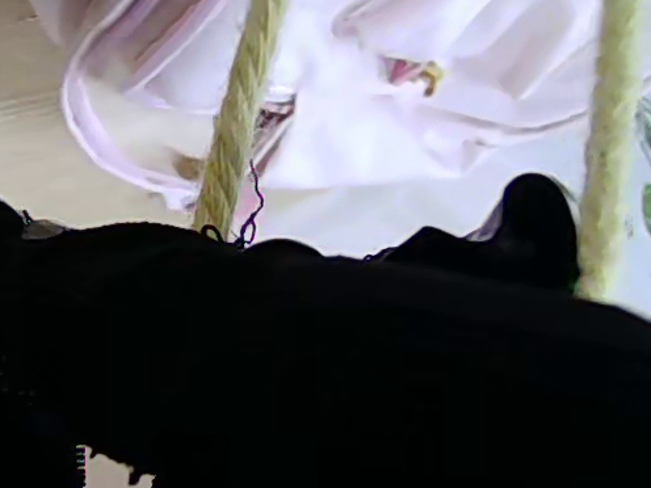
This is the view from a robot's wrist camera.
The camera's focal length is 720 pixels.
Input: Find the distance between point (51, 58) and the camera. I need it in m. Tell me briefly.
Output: Looks like 0.268 m.
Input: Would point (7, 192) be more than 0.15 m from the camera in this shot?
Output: yes
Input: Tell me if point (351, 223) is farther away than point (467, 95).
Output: yes
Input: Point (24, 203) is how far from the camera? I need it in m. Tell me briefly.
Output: Estimated at 0.360 m.
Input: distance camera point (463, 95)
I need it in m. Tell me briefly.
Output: Around 0.389 m.
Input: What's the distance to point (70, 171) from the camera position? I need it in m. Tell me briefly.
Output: 0.358 m from the camera.
